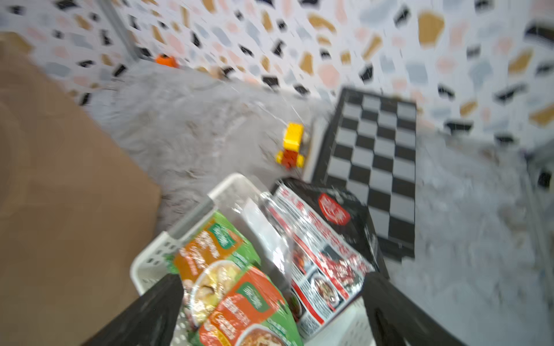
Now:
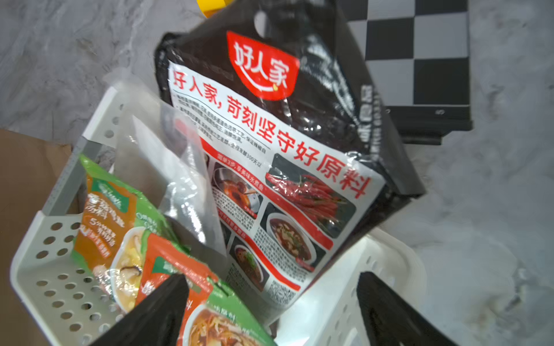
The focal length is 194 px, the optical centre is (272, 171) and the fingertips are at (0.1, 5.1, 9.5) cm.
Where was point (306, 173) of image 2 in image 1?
[341, 258]
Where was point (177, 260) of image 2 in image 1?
[264, 288]
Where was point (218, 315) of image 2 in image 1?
[268, 331]
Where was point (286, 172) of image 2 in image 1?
[330, 254]
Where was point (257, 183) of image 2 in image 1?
[312, 255]
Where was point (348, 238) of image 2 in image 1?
[356, 295]
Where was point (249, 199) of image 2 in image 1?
[304, 263]
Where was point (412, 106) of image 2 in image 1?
[387, 239]
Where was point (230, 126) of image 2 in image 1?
[304, 223]
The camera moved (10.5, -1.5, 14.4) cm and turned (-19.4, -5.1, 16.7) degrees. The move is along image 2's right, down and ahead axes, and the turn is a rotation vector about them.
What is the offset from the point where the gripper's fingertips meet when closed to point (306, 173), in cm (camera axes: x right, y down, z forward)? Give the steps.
Match in image 1: (341, 258)
Lens distortion: small
Without the rotation = (341, 258) rotated by (19.4, 5.1, -16.7) degrees = (368, 165)
Parallax in x = 368 − 306 = 62 px
Pixels from centre = 368 − 272 = 96 px
Depth = (focal length × move right − pixels from centre × move ahead) / parallax = (194 × 10.5 − 96 × 14.4) / 62 = (2037 − 1382.4) / 62 = 654.6 / 62 = 10.6 cm
Right of the camera = (x − centre x) × depth / focal length = (306 − 272) × 10.6 / 194 = 1.9 cm
Down from the camera = (y − centre y) × depth / focal length = (173 − 171) × 10.6 / 194 = 0.1 cm
Offset = (right, down, depth) − fingertips = (1.9, 0.1, 10.6) − (0.1, 5.1, 9.5) = (1.8, -5.0, 1.1) cm
Between the fingers? no
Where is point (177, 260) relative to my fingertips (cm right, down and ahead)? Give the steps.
Match in image 1: (264, 288)
Lens distortion: small
Without the rotation = (264, 288) rotated by (19.4, 5.1, -16.7) degrees = (302, 208)
Parallax in x = 302 − 177 = 125 px
Pixels from centre = 302 − 272 = 30 px
Depth = (focal length × move right − pixels from centre × move ahead) / parallax = (194 × 10.5 − 30 × 14.4) / 125 = (2037 − 432) / 125 = 1605 / 125 = 12.8 cm
Right of the camera ≈ -6.3 cm
Down from the camera ≈ 5.5 cm
Offset = (right, down, depth) − fingertips = (-6.3, 5.5, 12.8) − (0.1, 5.1, 9.5) = (-6.4, 0.4, 3.3) cm
Between the fingers? no
